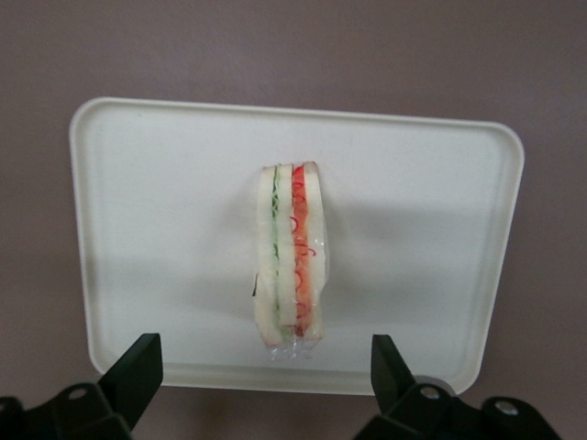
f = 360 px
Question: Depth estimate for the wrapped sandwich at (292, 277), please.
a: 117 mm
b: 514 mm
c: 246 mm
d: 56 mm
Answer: c: 246 mm

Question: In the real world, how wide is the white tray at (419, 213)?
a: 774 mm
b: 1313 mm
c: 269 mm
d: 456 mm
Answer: c: 269 mm

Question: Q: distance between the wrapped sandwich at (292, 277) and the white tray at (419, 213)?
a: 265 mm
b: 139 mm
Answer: b: 139 mm

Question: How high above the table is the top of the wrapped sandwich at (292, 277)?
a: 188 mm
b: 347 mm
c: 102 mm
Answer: c: 102 mm

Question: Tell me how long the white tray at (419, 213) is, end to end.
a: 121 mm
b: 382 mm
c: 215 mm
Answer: b: 382 mm

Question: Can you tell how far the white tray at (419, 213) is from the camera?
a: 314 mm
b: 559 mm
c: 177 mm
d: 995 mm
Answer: a: 314 mm

